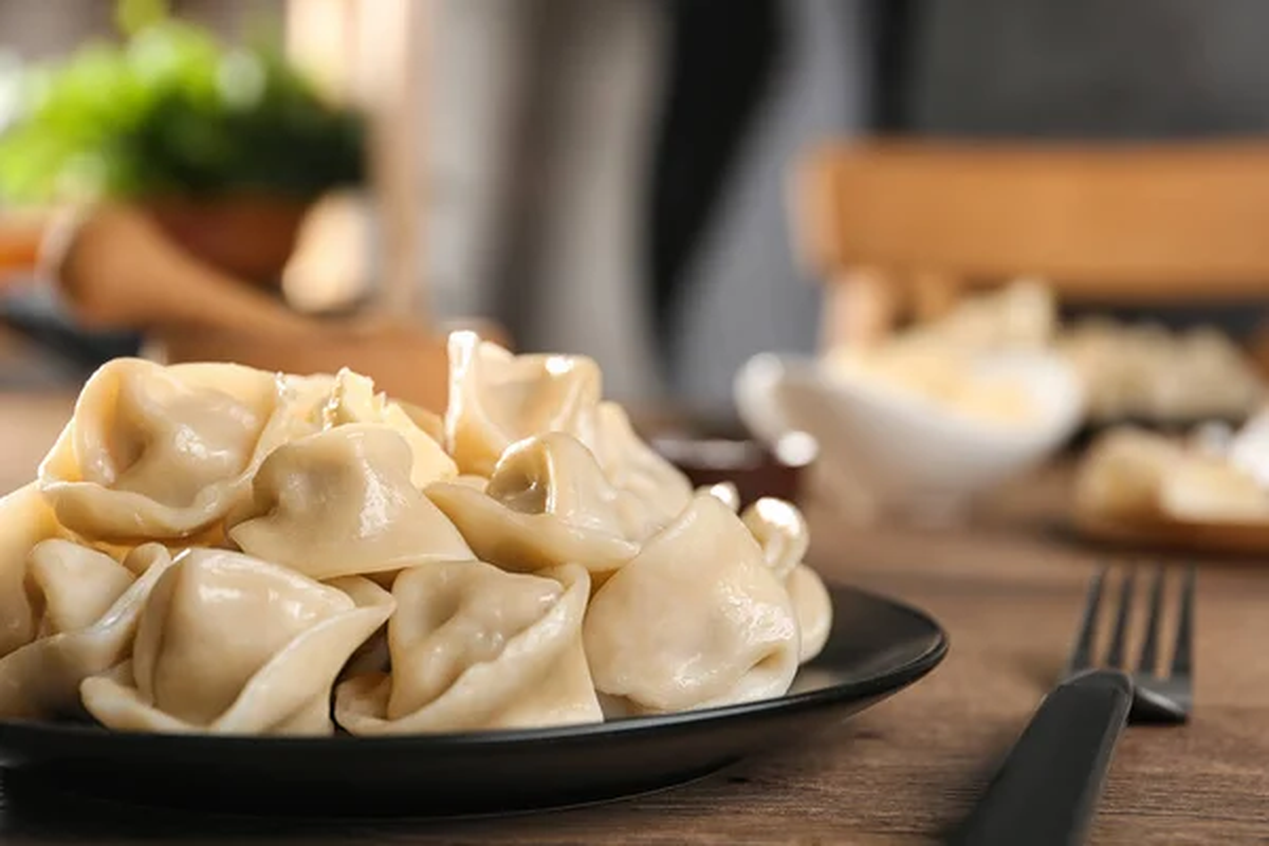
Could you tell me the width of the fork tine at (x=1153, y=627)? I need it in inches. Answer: 0.1 inches
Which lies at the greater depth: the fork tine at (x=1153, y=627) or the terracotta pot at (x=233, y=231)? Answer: the terracotta pot
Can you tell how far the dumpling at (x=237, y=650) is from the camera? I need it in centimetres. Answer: 43.5 centimetres
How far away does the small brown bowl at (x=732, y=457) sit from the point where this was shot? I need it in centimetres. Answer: 71.7 centimetres
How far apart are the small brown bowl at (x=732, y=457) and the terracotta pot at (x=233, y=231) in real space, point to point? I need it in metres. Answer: 0.695 metres
